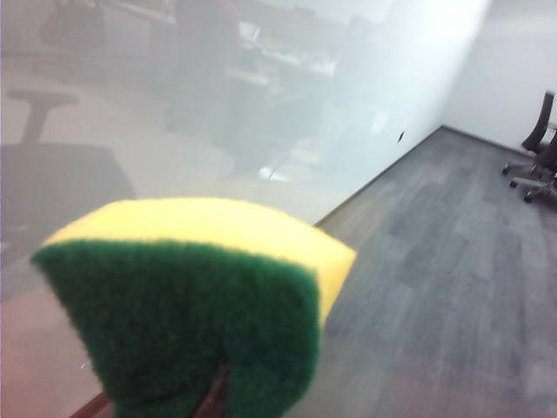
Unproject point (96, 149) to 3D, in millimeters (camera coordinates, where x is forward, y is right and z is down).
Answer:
(658, -310, -97)

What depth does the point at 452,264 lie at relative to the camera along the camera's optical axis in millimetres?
2359

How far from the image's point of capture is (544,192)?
12.994 ft

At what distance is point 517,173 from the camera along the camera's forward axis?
4516 millimetres

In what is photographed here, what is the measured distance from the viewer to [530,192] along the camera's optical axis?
3.80m

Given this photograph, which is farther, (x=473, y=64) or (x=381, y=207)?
(x=473, y=64)

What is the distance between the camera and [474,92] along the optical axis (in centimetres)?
532.3

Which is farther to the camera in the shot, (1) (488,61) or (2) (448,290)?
(1) (488,61)

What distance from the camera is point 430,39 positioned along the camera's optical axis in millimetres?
2738

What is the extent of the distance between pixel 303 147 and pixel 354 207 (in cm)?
128.8

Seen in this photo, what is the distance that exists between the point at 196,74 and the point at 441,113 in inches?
203.87

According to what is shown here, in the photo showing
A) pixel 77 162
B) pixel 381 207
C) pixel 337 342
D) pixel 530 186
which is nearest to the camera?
pixel 77 162

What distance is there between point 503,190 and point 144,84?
13.153ft

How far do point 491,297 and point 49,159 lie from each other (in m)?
2.19

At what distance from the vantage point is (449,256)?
244.1cm

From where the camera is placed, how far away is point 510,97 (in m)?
5.13

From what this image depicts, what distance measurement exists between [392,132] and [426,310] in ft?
5.26

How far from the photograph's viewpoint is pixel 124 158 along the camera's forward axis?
72.0 cm

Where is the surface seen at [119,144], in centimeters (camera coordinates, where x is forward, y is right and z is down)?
(69.7, -28.7, -11.2)

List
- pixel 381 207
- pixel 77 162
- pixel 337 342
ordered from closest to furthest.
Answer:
pixel 77 162 → pixel 337 342 → pixel 381 207

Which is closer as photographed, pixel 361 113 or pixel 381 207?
pixel 361 113

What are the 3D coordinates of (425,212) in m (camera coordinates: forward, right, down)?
(2.961, 1.057, 0.031)

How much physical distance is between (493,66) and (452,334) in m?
4.52
